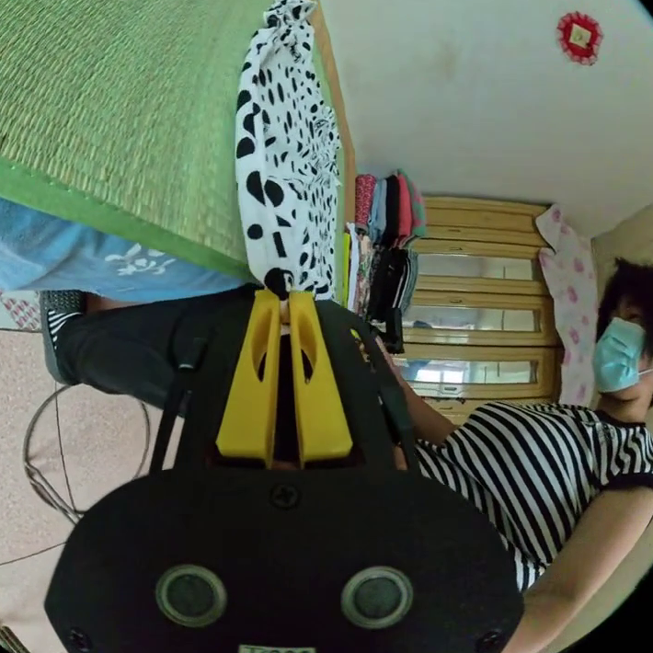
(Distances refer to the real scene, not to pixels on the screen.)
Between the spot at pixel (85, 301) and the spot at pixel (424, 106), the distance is 58.0 in.
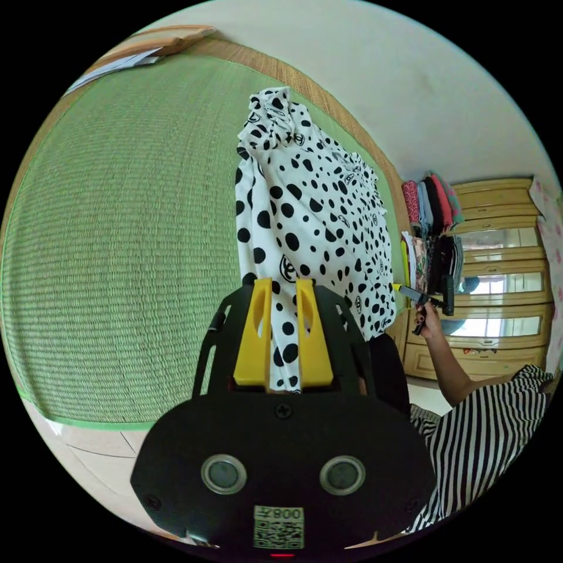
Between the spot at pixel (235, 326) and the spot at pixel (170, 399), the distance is 5.4 in.
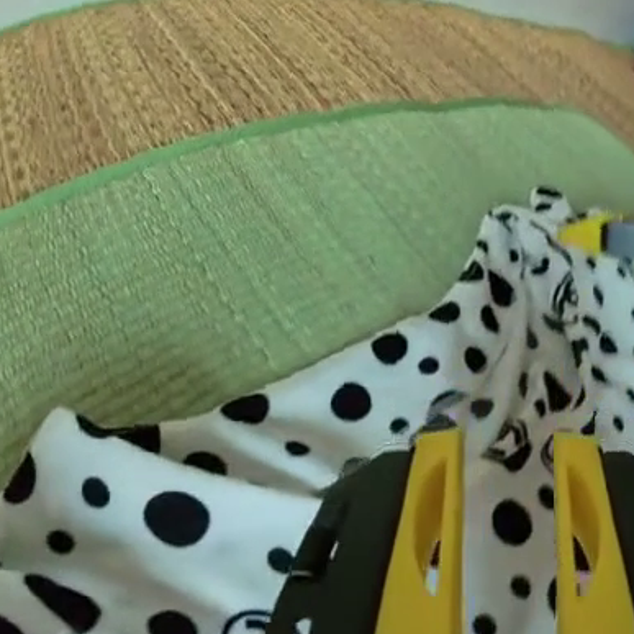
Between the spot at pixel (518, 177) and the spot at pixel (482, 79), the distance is 7.1 in.
